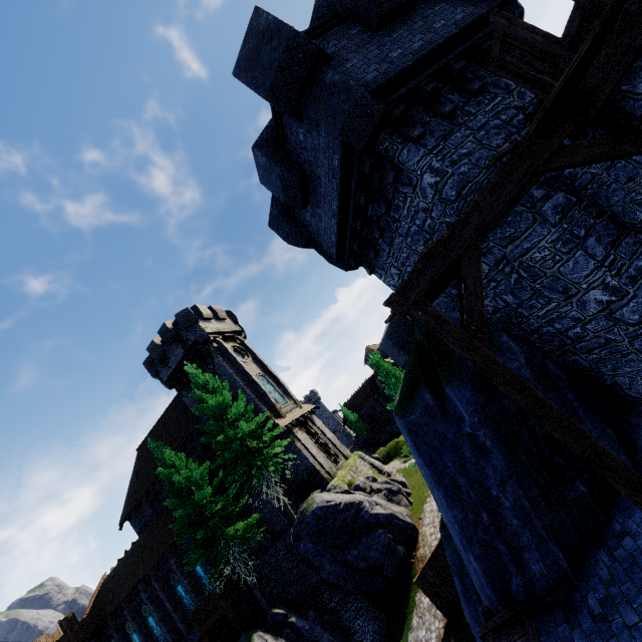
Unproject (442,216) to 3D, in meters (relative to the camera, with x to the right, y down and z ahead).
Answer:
(2.61, -2.25, 6.88)

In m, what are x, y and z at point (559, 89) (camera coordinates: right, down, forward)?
(2.76, -2.68, 3.72)

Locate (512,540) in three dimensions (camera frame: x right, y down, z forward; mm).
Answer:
(3256, 3734, 5469)

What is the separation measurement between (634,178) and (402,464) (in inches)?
1450

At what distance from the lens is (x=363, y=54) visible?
22.7 ft

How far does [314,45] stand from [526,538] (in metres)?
9.85

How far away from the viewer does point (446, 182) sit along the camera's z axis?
20.6ft

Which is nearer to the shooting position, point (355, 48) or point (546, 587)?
point (546, 587)

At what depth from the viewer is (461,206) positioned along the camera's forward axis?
634 cm

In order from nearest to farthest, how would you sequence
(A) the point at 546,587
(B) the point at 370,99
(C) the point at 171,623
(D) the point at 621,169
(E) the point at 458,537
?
1. (D) the point at 621,169
2. (A) the point at 546,587
3. (B) the point at 370,99
4. (E) the point at 458,537
5. (C) the point at 171,623

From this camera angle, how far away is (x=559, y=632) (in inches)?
187

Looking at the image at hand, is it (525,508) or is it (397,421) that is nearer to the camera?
(525,508)

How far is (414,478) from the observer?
92.7ft

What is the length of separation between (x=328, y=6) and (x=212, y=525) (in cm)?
2452

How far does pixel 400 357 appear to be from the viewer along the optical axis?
12062 mm

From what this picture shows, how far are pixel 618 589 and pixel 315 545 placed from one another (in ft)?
60.0

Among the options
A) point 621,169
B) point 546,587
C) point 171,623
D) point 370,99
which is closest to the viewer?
point 621,169

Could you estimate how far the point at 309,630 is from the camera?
1898 centimetres

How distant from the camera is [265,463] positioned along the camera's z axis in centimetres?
2030

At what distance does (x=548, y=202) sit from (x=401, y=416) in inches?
206

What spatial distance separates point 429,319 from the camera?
190 inches

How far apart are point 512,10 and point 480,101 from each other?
9.06 feet

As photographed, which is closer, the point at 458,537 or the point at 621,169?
the point at 621,169
